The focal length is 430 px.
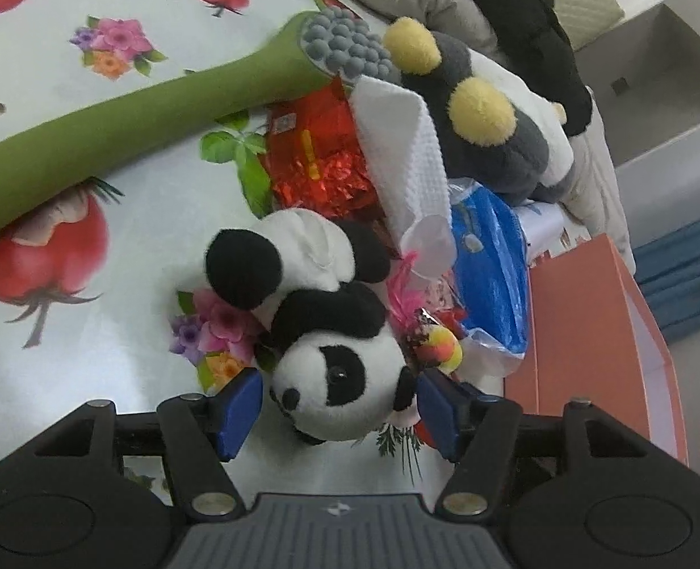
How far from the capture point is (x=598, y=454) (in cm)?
7.7

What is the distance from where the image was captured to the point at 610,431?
0.076 m

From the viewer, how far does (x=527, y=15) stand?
1.495 ft

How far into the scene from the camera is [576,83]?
19.74 inches

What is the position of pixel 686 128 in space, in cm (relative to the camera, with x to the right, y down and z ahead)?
(158.3, -72.2, 141.8)

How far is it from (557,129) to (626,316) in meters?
0.254

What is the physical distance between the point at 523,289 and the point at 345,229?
0.544ft

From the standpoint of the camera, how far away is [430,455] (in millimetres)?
250

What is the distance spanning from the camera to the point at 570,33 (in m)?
1.535

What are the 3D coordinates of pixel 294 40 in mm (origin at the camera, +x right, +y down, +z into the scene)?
(-38, -169, 258)

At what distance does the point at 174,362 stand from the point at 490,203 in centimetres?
25.5

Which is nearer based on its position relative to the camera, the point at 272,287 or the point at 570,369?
the point at 272,287

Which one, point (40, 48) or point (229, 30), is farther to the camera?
point (229, 30)

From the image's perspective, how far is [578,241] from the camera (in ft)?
2.395

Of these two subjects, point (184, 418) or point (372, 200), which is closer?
point (184, 418)

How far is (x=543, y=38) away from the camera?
46.8 cm

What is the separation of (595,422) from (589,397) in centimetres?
23.6

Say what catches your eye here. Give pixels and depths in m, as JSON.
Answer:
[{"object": "long green plush stick", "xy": [86, 149], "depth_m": 0.146}, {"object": "white cloth", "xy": [404, 149], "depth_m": 0.209}, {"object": "red wrapper", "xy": [319, 160], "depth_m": 0.228}, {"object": "black-and-white panda plush", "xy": [336, 376], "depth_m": 0.157}]
